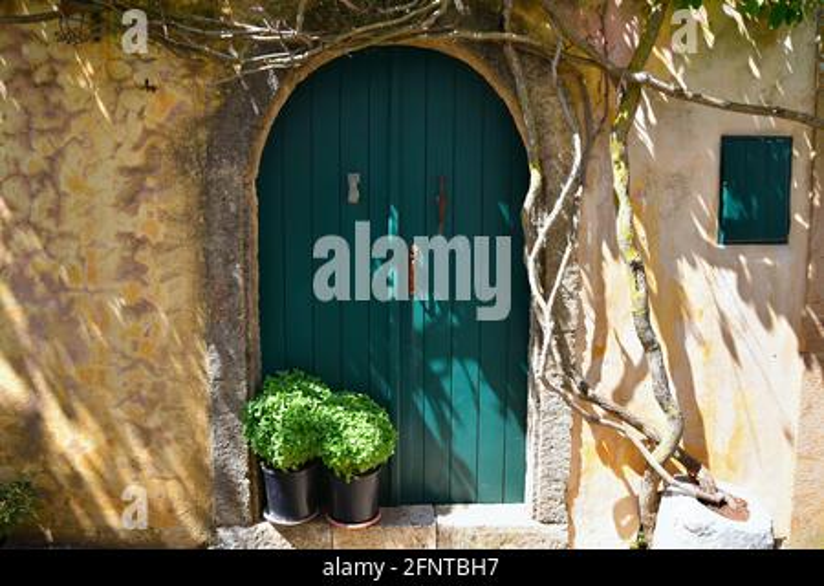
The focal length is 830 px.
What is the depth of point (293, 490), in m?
3.75
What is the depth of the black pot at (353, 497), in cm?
373.2
